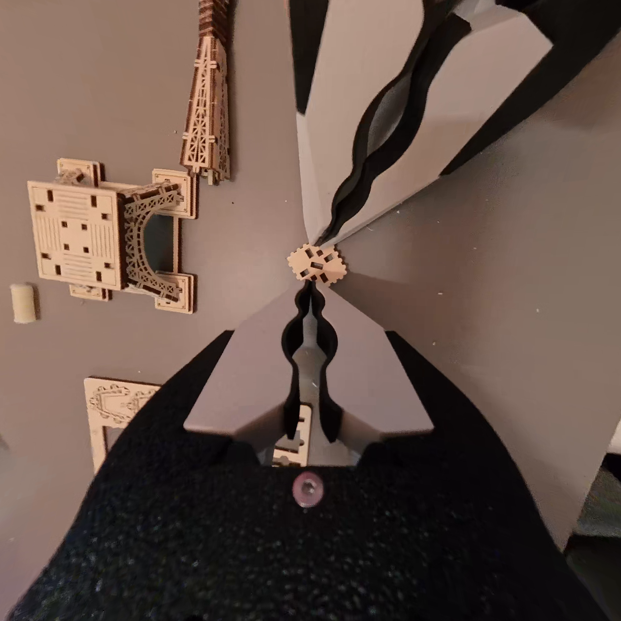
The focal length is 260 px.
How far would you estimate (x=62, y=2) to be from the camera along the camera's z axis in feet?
0.454

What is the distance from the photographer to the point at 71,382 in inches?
7.58

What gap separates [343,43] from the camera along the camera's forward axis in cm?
7.2

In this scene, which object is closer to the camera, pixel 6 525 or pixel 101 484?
pixel 101 484

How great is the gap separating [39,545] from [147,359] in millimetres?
226

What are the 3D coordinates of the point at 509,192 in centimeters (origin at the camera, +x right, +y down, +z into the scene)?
(10.5, -6.3, 13.8)

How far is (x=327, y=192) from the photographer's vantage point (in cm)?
10.8

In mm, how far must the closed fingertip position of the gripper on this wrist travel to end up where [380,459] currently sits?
107

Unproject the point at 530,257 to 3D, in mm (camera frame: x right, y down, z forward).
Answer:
(121, -29, 144)

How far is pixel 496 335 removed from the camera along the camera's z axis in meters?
0.155

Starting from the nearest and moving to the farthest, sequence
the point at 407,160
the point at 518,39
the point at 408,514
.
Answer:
1. the point at 408,514
2. the point at 518,39
3. the point at 407,160

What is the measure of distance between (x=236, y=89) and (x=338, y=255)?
10.4 cm

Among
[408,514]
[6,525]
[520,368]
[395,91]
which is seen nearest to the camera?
[408,514]

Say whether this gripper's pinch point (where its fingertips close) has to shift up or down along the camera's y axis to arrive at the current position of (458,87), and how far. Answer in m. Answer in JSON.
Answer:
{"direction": "up", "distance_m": 0.054}

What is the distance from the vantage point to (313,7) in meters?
0.067

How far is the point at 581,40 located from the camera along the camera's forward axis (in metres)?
0.071

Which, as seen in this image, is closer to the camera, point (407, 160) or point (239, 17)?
point (407, 160)

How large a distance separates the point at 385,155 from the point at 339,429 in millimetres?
102

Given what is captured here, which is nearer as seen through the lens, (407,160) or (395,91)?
(407,160)

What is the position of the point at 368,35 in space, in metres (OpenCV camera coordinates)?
(0.016, -0.075, 0.071)

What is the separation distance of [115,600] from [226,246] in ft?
0.486

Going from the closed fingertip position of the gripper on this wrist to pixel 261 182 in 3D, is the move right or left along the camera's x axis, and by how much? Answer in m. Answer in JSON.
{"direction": "left", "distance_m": 0.028}

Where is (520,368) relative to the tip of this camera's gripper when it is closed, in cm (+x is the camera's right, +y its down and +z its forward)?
(12.7, 5.0, 0.5)

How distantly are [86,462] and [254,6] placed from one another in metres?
0.322

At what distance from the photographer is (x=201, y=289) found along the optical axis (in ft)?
0.550

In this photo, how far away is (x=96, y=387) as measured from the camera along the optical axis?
0.188m

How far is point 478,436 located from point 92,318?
0.224 m
